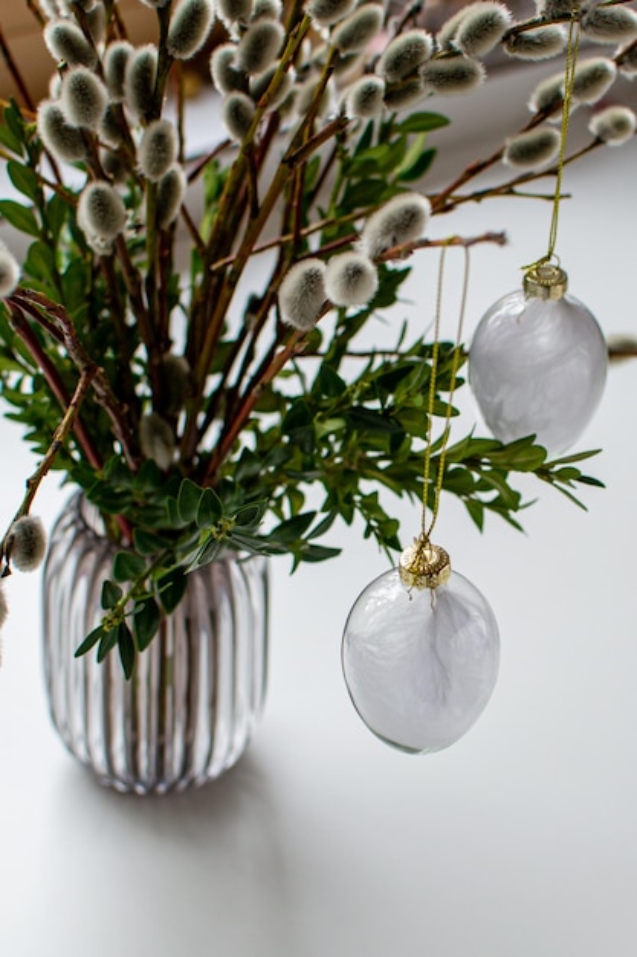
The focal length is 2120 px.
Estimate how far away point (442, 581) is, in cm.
72.3
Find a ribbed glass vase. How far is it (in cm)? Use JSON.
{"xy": [168, 678], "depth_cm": 88.9}
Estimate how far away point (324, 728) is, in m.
0.985
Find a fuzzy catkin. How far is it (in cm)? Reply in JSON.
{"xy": [141, 80], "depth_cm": 74.1}
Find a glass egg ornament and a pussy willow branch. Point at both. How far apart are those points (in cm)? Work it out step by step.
Glass egg ornament: at (420, 653), depth ≈ 71.4 cm
Pussy willow branch: at (81, 364), depth ≈ 73.3 cm
Gap in the image plane ≈ 15.2 cm
Depth gap = 73.3 - 71.4 = 1.9 cm
Straight-line distance = √(gap in the image plane² + depth gap²) = √(15.2² + 1.9²) = 15.3 cm
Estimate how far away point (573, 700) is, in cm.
100.8
